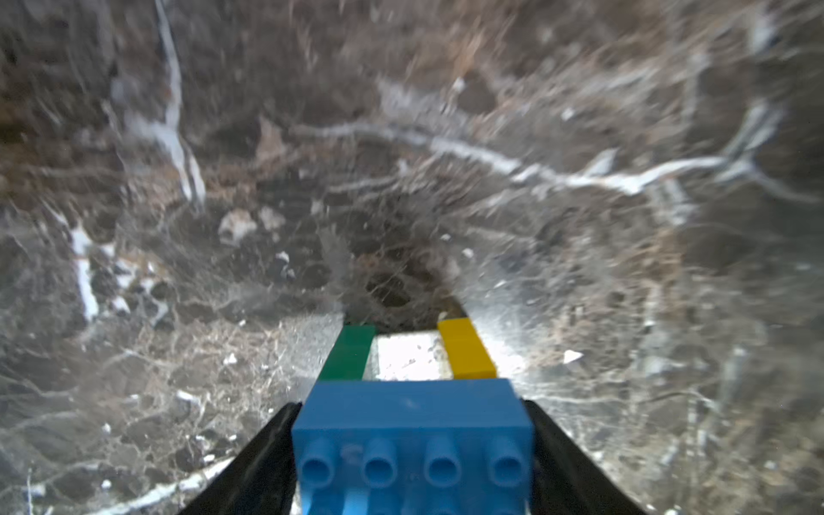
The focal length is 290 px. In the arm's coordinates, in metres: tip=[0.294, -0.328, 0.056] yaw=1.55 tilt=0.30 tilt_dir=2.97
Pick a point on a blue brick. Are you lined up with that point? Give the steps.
Blue brick: pixel (412, 428)
Where the gripper would land: (400, 348)
Offset right in the picture ~ 0.001 m
Offset up in the picture ~ 0.011 m, after correcting for the viewing angle (in raw pixels, the point is below the landing spot)
Picture right, in the arm's axes = (cos(yaw), sin(yaw)) = (cos(1.55), sin(1.55)) = (0.021, 1.000)
Picture up, in the arm's axes = (-sin(yaw), cos(yaw)) = (-1.000, 0.021)
Move = offset right * picture right + offset up * picture up = 0.001 * (0.021, 1.000) + 0.011 * (-1.000, 0.021) = (-0.011, 0.001) m
New position = tip + move = (0.294, -0.328) + (-0.011, 0.001) = (0.283, -0.327) m
Distance to move = sqrt((-0.011)**2 + 0.001**2) = 0.011 m
Lined up (within 0.02 m)? 0.011 < 0.02, so yes
